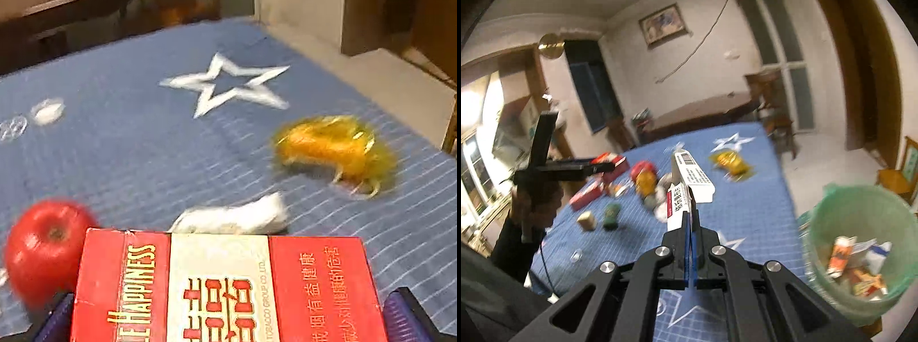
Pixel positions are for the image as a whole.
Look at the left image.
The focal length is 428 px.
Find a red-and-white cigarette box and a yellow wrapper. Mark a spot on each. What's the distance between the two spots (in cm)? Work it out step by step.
Red-and-white cigarette box: at (234, 329), depth ≈ 10.4 cm
Yellow wrapper: at (331, 149), depth ≈ 36.2 cm
Difference across the image ≈ 10.5 cm
Depth difference = 36.2 - 10.4 = 25.8 cm
Distance = √(difference across the image² + depth difference²) = √(10.5² + 25.8²) = 27.9 cm
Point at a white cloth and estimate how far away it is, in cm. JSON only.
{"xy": [234, 218], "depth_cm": 31.8}
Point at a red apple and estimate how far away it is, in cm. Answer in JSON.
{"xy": [47, 252], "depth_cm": 24.7}
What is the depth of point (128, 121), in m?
0.46
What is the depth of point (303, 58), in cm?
55.5
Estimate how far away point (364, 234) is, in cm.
32.5
